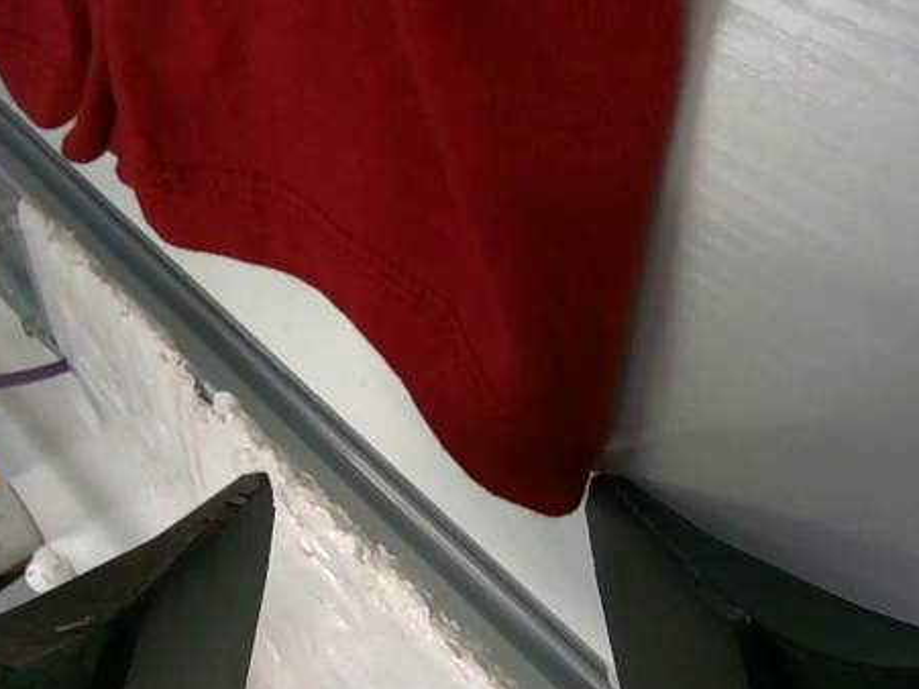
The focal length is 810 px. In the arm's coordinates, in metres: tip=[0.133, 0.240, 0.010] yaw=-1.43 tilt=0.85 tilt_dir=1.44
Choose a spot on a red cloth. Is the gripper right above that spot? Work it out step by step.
Red cloth: pixel (386, 84)
Where the gripper would land: (485, 452)
Offset right in the picture ≈ -0.028 m
Offset up in the picture ≈ 0.065 m
Picture right, in the arm's axes = (cos(yaw), sin(yaw)) = (cos(-1.43), sin(-1.43)) = (0.140, -0.990)
Picture up, in the arm's axes = (-sin(yaw), cos(yaw)) = (0.990, 0.140)
Move = offset right × picture right + offset up × picture up = -0.028 × (0.140, -0.990) + 0.065 × (0.990, 0.140) = (0.060, 0.037) m
New position = tip + move = (0.133, 0.240) + (0.060, 0.037) = (0.193, 0.277) m
Length of the move = √(0.060² + 0.037²) = 0.070 m
Lined up (within 0.02 m)? 0.070 ≥ 0.02, so no
